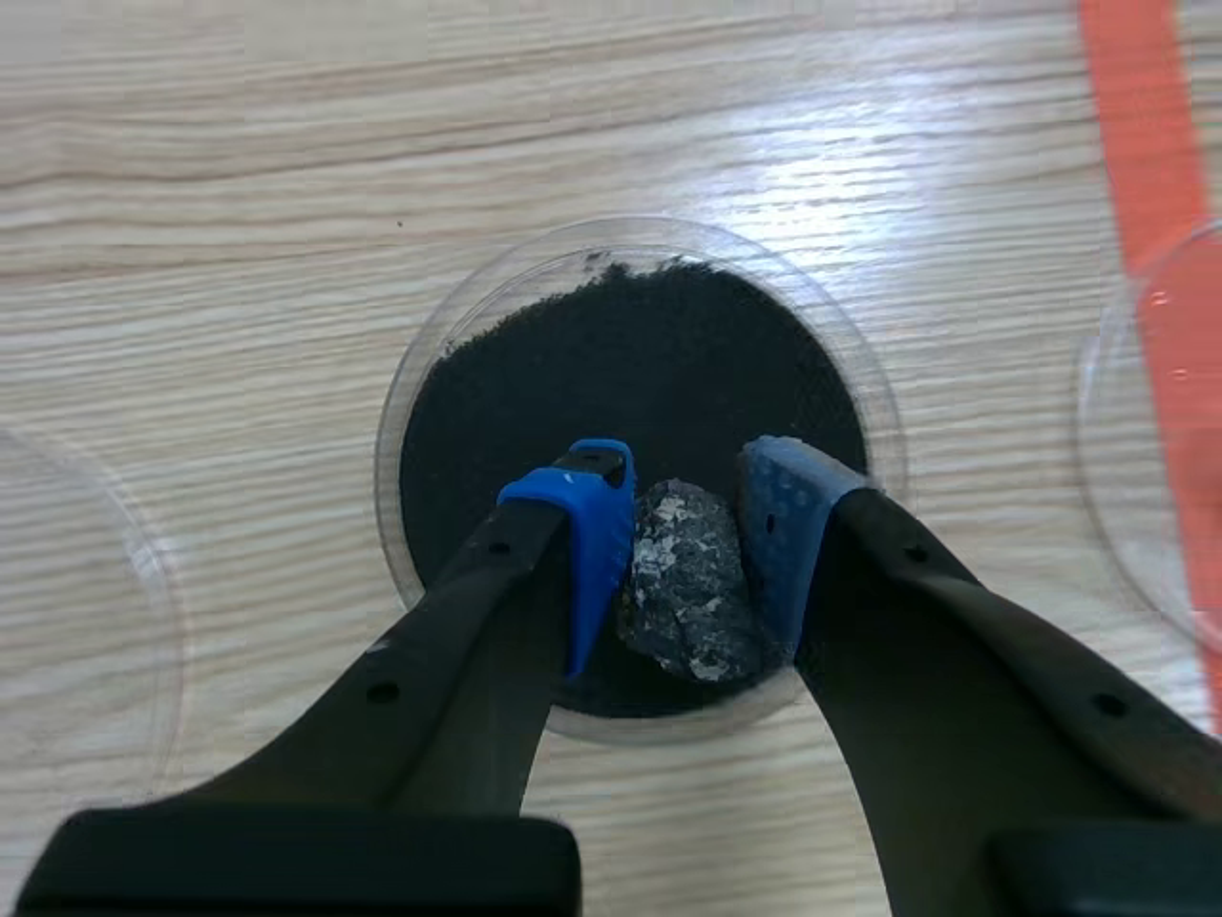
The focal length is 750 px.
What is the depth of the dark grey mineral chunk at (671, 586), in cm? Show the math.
Real span ≈ 2.5 cm
Edge pixels: (621, 599), (742, 570)
Span in the image = √((742 − 621)² + (599 − 570)²) = 124 px
Distance from the camera = focal length × real span / span in the image = 750 × 2.5 / 124 = 15.1 cm
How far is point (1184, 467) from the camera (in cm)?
14.5
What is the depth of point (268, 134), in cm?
14.6
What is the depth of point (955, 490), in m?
0.144
